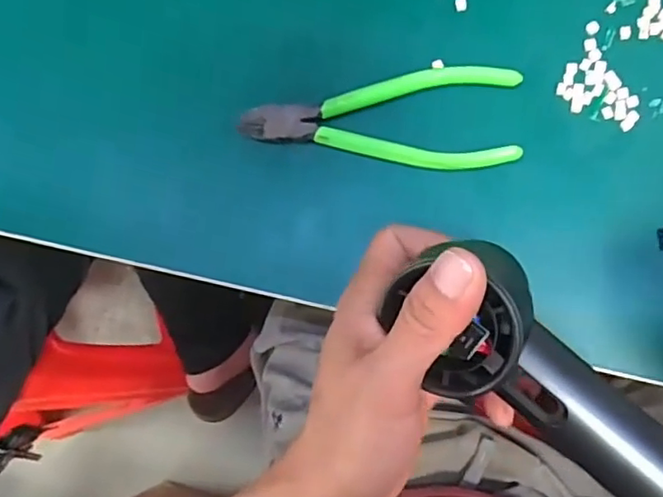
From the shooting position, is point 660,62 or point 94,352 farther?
point 94,352

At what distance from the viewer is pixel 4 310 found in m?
0.602

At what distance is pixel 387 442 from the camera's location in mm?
217

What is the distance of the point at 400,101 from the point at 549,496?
30.8 cm

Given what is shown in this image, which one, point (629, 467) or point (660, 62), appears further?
point (660, 62)

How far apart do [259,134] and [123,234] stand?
1.022ft

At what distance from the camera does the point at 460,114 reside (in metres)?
0.319

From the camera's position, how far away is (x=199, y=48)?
578 millimetres

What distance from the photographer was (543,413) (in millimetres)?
228

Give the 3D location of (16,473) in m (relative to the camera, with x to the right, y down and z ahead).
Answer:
(-0.557, 0.404, 1.112)

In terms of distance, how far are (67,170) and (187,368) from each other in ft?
1.479

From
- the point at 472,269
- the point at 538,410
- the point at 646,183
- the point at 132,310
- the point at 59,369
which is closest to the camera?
the point at 472,269

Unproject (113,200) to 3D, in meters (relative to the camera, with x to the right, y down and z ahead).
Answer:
(-0.201, -0.045, 0.580)

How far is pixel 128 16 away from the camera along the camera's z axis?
540 millimetres

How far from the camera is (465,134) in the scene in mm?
319

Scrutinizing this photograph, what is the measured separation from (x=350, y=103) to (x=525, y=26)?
0.105 m

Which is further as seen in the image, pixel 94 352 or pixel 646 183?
pixel 94 352

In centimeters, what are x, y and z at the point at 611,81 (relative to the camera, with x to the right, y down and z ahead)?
(15.0, -8.9, 30.1)

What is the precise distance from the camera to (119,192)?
582mm

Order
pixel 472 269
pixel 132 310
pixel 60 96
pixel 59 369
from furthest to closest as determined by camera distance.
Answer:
pixel 132 310 → pixel 59 369 → pixel 60 96 → pixel 472 269

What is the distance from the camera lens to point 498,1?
0.321 meters

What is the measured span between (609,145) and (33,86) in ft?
1.469

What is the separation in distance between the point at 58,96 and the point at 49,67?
0.023 m
